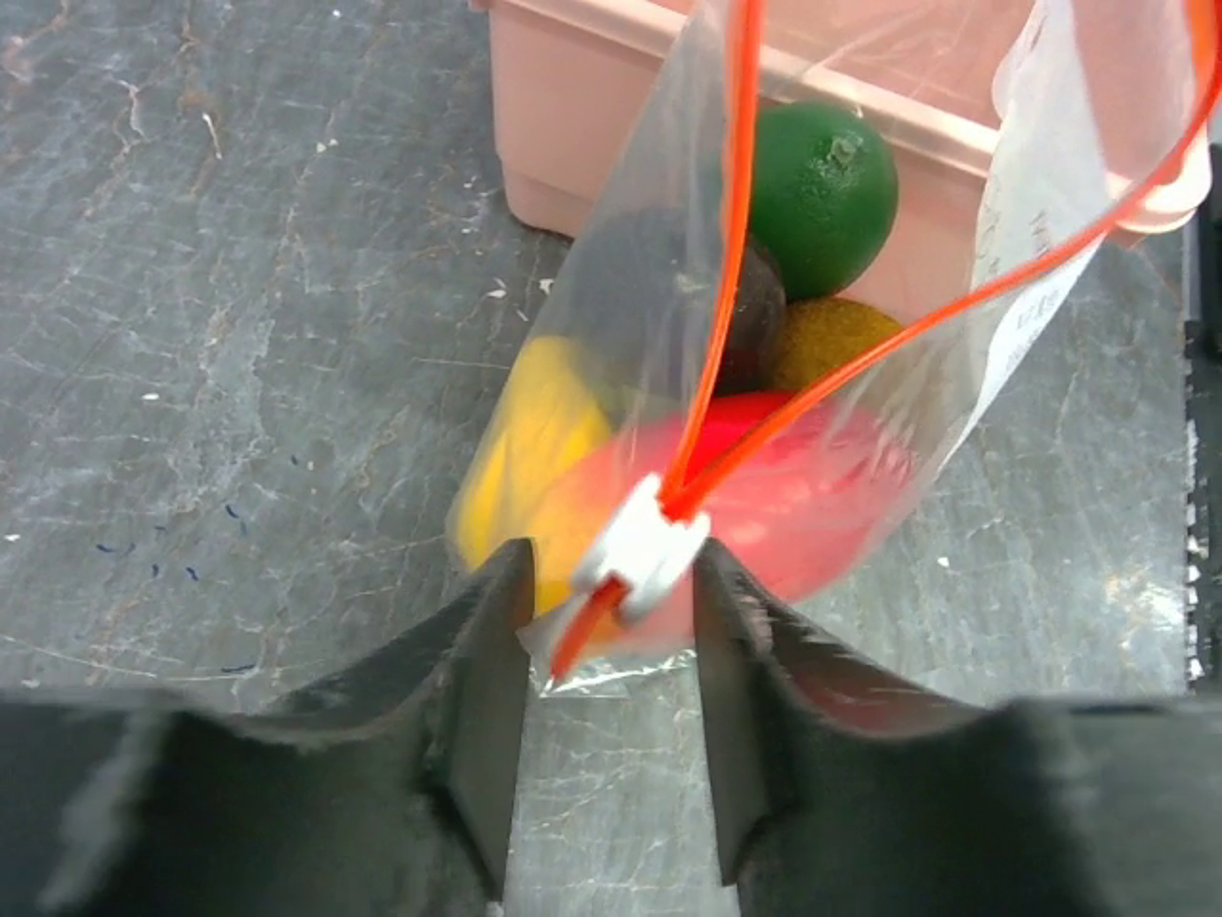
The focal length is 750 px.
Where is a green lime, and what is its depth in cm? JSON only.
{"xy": [825, 190], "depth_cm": 22.4}
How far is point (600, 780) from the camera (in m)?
0.278
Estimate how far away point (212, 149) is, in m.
0.376
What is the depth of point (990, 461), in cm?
37.5
